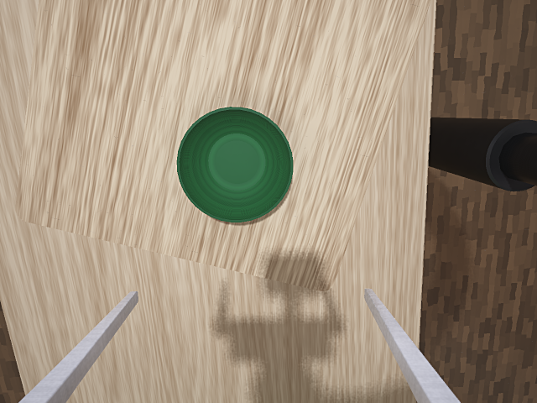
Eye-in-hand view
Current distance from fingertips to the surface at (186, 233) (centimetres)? 33.4 centimetres
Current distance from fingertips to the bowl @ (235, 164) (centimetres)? 30.9 centimetres
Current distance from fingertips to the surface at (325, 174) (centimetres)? 32.5 centimetres
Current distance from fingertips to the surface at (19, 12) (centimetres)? 44.9 centimetres
